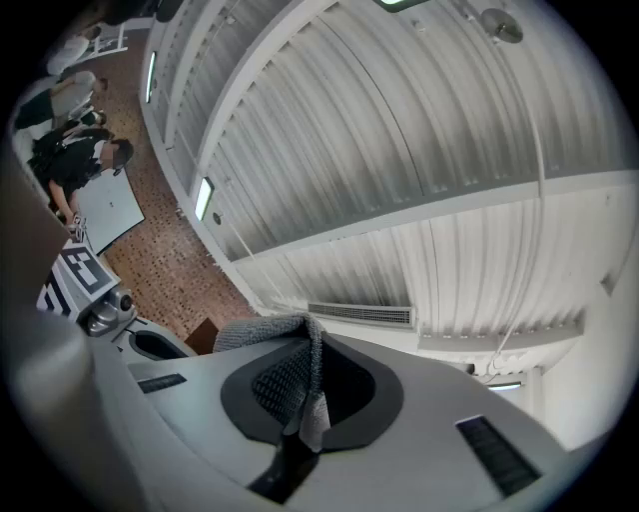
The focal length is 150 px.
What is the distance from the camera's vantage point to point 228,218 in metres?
2.362

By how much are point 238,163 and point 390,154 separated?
1729 mm

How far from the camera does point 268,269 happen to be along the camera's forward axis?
2.811 metres

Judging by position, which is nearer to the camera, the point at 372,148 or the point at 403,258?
the point at 372,148

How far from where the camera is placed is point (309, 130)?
102.1cm

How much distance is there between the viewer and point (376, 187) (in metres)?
1.058

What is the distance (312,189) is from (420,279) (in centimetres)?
138.2

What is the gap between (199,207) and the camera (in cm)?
189.5

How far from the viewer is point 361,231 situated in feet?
3.878

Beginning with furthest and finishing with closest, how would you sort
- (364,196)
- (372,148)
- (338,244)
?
(338,244), (364,196), (372,148)

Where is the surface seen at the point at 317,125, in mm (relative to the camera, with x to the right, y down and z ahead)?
(-33, -1011, 974)

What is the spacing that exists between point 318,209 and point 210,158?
1.852 m

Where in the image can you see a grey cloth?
(256, 332)

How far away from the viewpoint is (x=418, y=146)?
0.765 m

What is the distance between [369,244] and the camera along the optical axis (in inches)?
56.07

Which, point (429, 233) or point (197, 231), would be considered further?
point (197, 231)

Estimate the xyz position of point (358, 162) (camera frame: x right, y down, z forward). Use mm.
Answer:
(283, -687, 1012)

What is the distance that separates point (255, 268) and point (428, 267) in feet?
9.352
